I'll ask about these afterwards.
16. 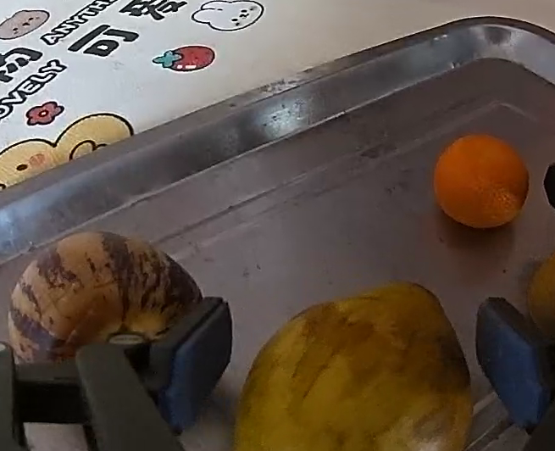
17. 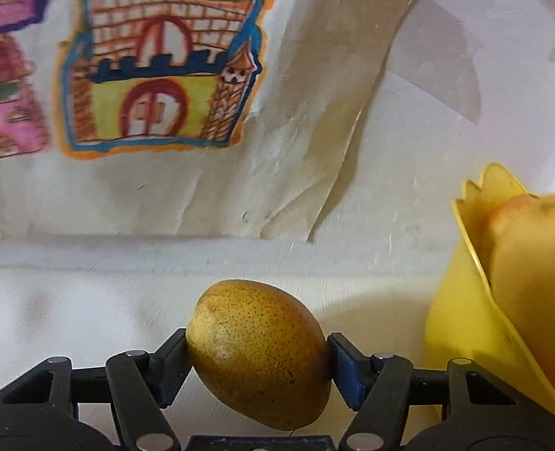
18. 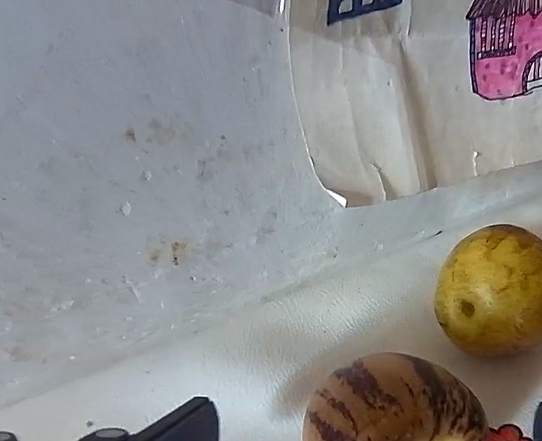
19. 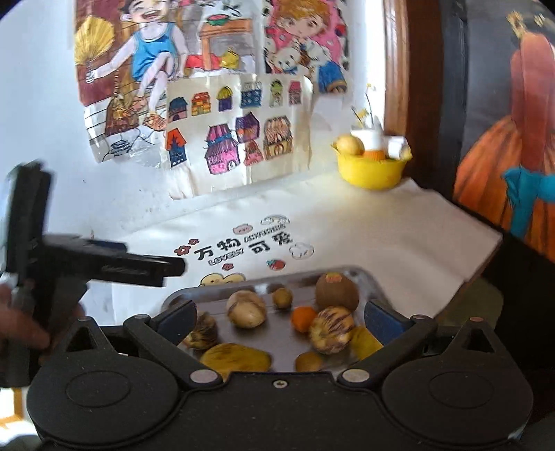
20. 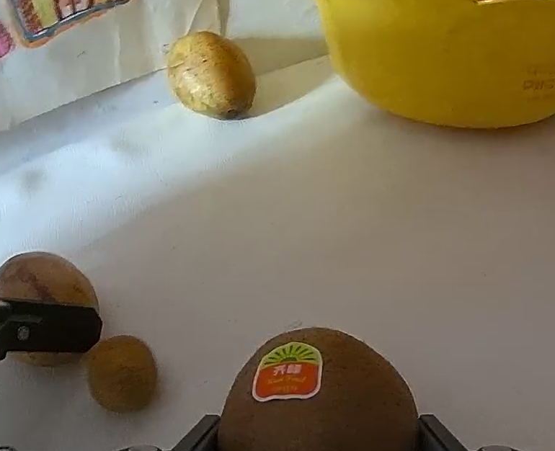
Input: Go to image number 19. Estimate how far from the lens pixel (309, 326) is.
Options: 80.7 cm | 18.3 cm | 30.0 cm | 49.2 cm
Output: 30.0 cm
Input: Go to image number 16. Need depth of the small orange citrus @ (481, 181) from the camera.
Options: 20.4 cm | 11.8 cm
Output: 20.4 cm
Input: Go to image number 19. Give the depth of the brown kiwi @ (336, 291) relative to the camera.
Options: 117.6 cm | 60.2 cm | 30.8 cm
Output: 30.8 cm
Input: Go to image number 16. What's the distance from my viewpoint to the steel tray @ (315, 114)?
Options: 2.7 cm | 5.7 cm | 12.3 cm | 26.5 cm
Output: 26.5 cm
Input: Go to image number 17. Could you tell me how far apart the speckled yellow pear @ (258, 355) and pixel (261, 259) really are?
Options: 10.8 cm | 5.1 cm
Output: 10.8 cm
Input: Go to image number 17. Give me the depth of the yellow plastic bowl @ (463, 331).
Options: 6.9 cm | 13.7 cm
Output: 13.7 cm
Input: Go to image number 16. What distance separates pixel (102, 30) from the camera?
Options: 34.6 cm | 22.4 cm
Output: 34.6 cm
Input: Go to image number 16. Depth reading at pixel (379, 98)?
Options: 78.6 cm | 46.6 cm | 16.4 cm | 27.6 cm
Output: 27.6 cm
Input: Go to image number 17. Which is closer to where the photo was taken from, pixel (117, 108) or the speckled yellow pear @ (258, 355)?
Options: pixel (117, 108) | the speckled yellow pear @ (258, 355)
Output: the speckled yellow pear @ (258, 355)
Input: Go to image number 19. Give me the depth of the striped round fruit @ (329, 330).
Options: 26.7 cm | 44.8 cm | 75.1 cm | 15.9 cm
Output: 26.7 cm
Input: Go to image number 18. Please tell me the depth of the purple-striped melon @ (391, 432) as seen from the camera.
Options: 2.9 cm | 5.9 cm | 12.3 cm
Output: 12.3 cm
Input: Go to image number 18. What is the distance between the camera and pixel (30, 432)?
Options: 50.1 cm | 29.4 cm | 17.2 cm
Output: 17.2 cm
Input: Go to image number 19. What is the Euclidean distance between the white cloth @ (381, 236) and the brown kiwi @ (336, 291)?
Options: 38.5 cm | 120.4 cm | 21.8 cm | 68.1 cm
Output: 21.8 cm
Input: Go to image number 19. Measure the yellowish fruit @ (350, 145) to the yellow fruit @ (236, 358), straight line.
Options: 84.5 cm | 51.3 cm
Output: 51.3 cm
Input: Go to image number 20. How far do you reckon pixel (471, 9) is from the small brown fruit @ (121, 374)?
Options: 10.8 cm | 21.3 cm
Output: 21.3 cm
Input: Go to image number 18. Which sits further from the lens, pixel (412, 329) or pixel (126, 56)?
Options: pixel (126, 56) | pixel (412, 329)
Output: pixel (412, 329)
